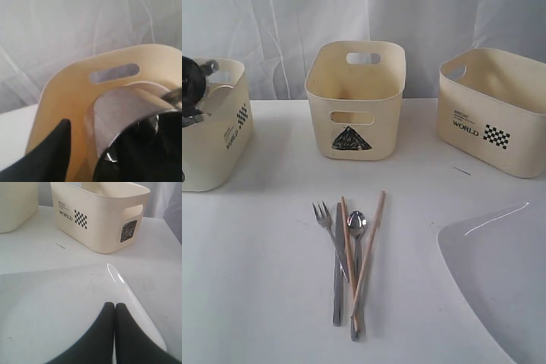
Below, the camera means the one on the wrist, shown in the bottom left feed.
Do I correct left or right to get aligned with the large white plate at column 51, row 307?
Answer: Looks like left.
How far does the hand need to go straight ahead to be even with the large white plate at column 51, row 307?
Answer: I'd say 0.173 meters.
